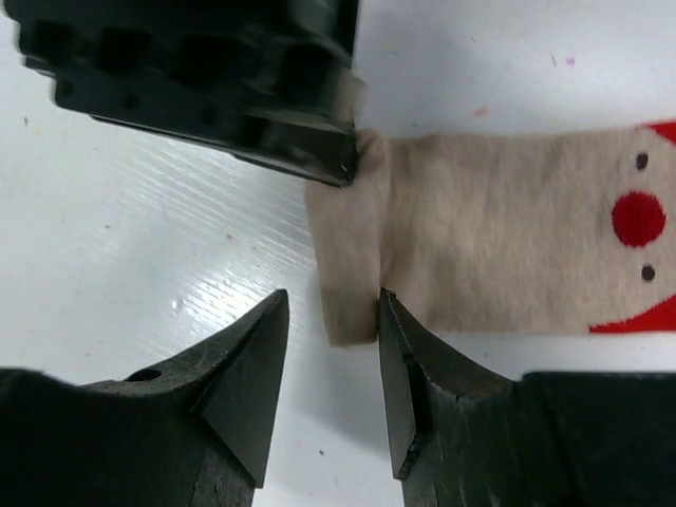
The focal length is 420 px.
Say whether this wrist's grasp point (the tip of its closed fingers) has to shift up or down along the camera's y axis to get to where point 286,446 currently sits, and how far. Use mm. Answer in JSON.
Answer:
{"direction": "down", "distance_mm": 65}

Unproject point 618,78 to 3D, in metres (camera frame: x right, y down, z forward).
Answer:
(0.110, -0.070, 0.166)

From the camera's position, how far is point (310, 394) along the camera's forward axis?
0.176m

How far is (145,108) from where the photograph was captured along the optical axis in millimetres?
78

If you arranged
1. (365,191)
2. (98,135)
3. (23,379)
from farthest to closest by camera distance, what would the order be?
(98,135) > (365,191) > (23,379)

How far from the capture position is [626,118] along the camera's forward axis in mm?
166

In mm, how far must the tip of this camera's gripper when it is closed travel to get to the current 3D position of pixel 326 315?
21

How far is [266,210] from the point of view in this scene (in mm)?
177

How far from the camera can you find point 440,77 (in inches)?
6.76

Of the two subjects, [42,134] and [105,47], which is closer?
[105,47]

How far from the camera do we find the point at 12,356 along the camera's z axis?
0.185m

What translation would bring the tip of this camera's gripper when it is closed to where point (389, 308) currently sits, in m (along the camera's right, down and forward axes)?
(0.018, -0.001, -0.023)

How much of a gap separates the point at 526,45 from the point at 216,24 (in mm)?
150

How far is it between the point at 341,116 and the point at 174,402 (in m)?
0.049

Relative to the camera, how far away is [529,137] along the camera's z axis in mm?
167

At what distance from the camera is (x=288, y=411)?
0.177 meters

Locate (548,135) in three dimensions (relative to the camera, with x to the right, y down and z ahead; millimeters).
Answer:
(82, -47, 168)

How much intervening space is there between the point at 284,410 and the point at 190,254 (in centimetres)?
7.8

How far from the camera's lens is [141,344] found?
0.181 meters

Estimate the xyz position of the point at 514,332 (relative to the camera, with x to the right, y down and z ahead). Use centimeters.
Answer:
(6.9, 3.3, 16.9)

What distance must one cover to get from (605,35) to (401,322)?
0.150m

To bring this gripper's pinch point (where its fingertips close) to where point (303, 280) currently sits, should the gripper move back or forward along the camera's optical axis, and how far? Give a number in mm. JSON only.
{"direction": "forward", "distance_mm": 27}

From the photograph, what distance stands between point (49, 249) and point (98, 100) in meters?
0.134

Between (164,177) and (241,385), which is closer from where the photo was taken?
(241,385)

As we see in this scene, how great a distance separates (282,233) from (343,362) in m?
0.060

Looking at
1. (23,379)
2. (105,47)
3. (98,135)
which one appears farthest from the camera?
(98,135)
